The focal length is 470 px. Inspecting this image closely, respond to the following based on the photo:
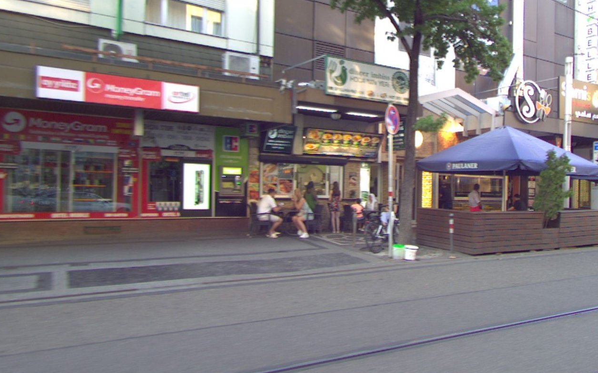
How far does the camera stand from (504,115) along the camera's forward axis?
592 inches

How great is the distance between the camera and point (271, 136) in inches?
540

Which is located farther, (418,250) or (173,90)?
(418,250)

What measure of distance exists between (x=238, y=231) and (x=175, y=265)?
445cm

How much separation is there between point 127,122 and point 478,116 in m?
11.2

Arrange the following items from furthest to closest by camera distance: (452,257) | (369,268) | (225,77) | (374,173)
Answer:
(374,173) > (225,77) > (452,257) > (369,268)

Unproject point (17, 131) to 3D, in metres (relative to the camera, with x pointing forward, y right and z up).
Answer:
(11.40, -6.43, 1.22)

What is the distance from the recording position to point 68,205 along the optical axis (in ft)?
45.4

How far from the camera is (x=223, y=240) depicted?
1167 centimetres

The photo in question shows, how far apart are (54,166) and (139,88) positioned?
3.48 metres

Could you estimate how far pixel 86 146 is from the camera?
11999 millimetres

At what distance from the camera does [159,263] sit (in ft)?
29.1

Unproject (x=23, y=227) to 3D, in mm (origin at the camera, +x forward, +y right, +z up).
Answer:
(11432, -6322, -921)

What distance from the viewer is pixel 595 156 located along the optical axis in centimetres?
1439

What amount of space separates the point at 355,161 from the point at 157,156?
6.29m

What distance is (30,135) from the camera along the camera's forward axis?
11.5m

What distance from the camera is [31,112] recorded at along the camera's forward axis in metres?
11.5

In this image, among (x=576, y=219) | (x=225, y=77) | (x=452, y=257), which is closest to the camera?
(x=452, y=257)

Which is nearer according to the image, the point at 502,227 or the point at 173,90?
the point at 173,90

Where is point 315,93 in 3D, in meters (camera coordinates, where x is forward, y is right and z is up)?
(11.91, 0.43, 2.27)

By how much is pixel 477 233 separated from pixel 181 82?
749 cm

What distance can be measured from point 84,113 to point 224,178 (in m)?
3.85

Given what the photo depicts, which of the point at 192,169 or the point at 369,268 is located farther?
the point at 192,169
